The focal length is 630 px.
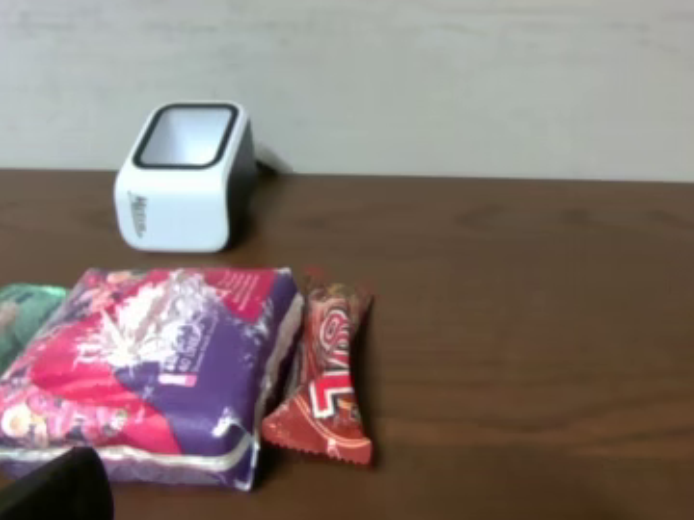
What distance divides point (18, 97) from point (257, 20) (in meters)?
0.257

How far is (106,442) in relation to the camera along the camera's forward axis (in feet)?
0.926

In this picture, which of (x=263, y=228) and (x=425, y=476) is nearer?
(x=425, y=476)

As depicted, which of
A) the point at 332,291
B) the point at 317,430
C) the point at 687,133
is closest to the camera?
the point at 317,430

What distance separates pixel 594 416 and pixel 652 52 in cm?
33.9

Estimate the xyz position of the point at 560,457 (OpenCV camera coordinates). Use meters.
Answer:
(0.106, 0.098, 0.301)

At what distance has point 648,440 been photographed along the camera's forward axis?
0.305m

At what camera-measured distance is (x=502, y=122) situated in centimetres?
55.8

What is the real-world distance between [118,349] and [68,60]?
0.406 metres

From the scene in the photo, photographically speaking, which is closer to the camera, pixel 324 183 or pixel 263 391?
pixel 263 391

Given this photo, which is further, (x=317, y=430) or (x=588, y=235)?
(x=588, y=235)

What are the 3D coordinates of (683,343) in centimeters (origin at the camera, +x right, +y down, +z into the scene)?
(20.8, 5.2, 36.6)

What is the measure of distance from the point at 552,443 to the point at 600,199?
302 millimetres

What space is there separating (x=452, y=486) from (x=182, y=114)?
0.375m

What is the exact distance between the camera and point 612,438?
308mm

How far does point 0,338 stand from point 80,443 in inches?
4.28

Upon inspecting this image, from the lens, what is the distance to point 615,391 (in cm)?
33.5

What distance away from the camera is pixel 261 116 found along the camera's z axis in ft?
1.965

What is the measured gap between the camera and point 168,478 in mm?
295

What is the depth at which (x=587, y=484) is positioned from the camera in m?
0.285

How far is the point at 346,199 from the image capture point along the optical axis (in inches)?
22.53

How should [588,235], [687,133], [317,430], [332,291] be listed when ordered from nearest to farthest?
1. [317,430]
2. [332,291]
3. [588,235]
4. [687,133]

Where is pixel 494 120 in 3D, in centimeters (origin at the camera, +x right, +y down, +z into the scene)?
(13.5, -12.7, 55.8)
